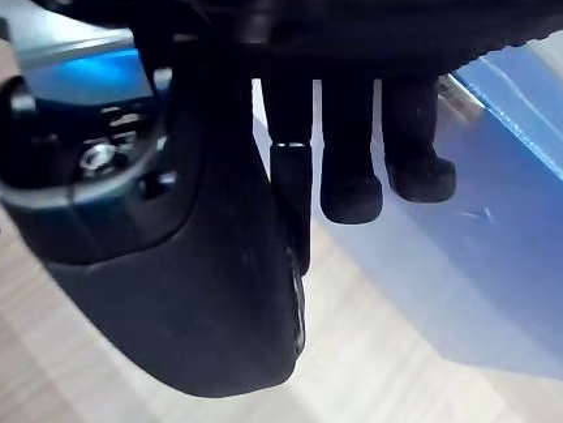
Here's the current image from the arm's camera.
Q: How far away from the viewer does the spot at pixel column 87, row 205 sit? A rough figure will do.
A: About 5 cm
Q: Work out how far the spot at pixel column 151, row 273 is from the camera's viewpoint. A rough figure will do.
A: About 6 cm
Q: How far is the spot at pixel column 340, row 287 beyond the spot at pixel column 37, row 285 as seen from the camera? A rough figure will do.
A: About 6 cm
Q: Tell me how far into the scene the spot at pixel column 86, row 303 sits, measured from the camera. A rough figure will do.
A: About 7 cm
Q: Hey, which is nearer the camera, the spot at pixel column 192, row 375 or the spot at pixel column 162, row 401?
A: The spot at pixel column 192, row 375
